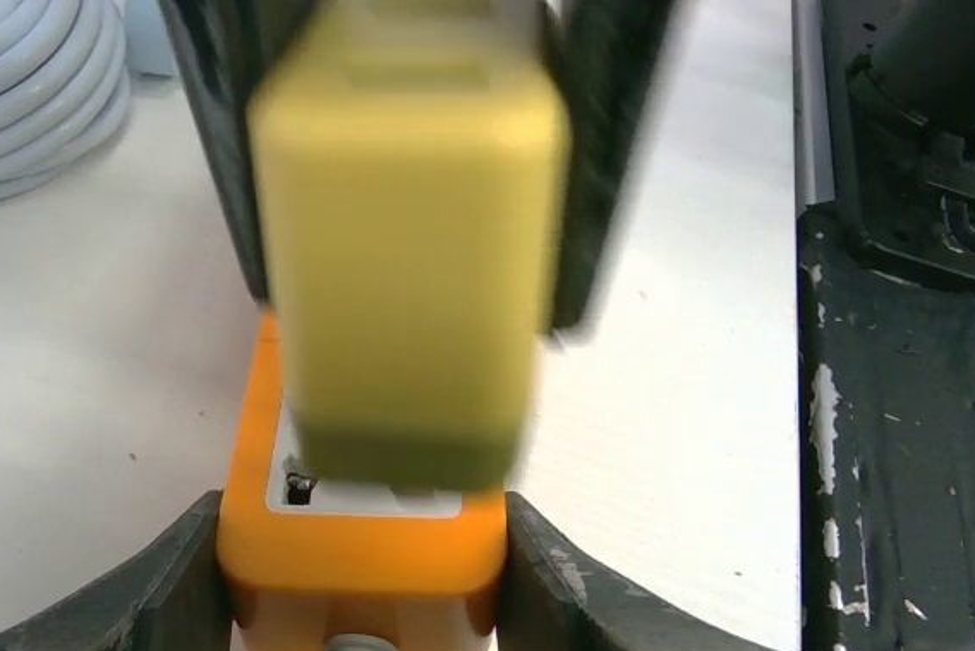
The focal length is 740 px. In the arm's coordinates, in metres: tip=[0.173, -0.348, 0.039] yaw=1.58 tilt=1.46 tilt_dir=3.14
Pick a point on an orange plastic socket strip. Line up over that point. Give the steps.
Orange plastic socket strip: pixel (359, 584)
Spot straight below the gripper: (368, 507)
Error right in the image: about -0.004 m
Error up in the image: about -0.025 m
Image right, in the arm's axes = (cos(yaw), sin(yaw)) = (cos(1.58), sin(1.58)) = (-0.009, 1.000)
Image up, in the arm's axes = (-sin(yaw), cos(yaw)) = (-1.000, -0.009)
Move = error right * image right + error up * image up = -0.004 * (-0.009, 1.000) + (-0.025) * (-1.000, -0.009) = (0.025, -0.004) m
Goal = tip + move = (0.173, -0.348) + (0.025, -0.004) = (0.198, -0.352) m
Distance to move = sqrt(0.025^2 + (-0.004)^2) = 0.025 m
Lined up before the move (within 0.02 m)? 0.025 >= 0.02, so no
